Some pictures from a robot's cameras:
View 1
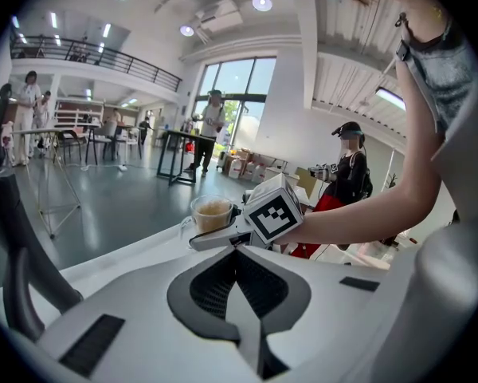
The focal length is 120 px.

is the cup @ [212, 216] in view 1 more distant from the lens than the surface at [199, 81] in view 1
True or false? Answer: false
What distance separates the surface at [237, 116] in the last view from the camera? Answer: 385 cm
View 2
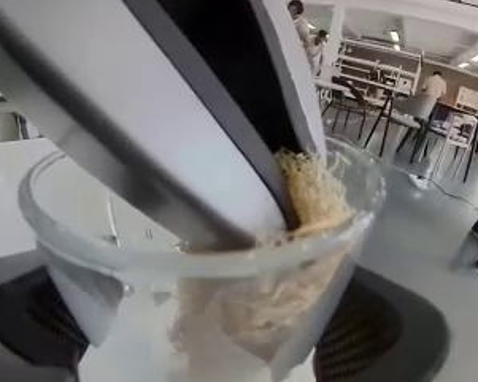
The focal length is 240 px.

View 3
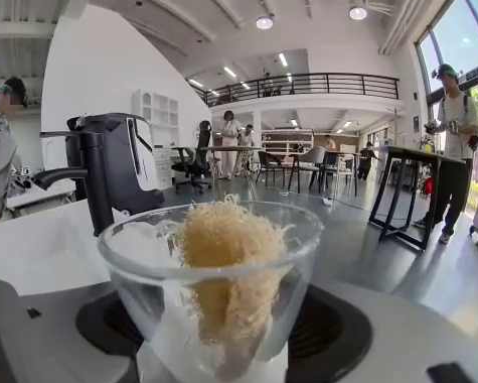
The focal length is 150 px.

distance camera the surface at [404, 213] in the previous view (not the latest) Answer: 153 cm
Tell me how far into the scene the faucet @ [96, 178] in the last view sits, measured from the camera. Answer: 19 cm
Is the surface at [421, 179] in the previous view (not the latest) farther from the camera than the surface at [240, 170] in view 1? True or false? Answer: false
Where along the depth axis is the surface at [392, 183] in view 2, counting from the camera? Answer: 190 cm
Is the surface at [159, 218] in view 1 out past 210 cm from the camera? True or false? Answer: false
